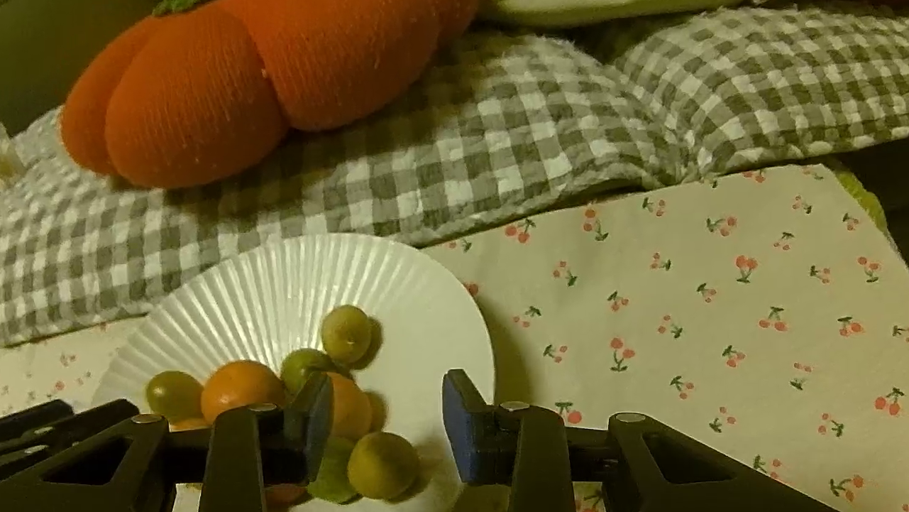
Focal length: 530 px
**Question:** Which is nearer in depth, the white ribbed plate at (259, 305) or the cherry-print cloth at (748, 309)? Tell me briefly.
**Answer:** The cherry-print cloth is in front.

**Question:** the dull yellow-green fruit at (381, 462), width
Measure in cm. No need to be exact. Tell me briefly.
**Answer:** I'd say 3 cm.

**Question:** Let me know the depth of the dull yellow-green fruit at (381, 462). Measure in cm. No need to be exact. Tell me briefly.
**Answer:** Somewhere near 18 cm.

